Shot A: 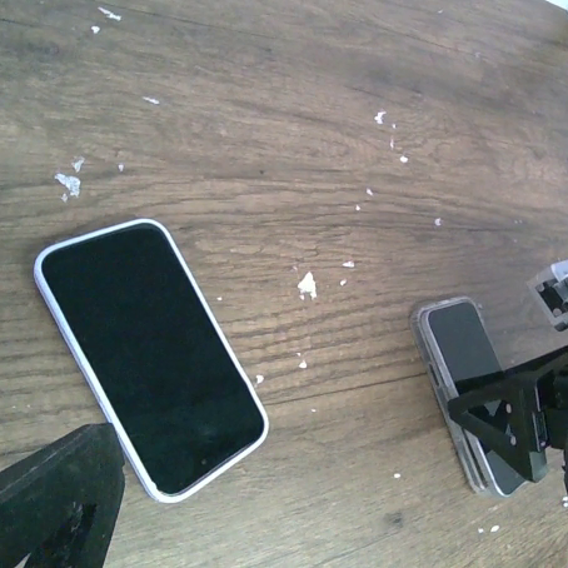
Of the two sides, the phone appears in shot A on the left.
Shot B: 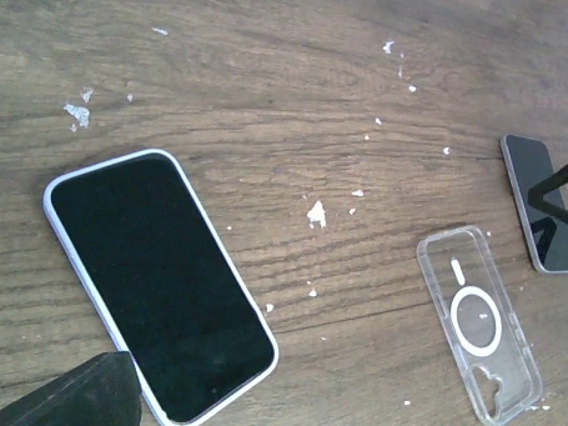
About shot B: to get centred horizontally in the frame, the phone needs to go right.
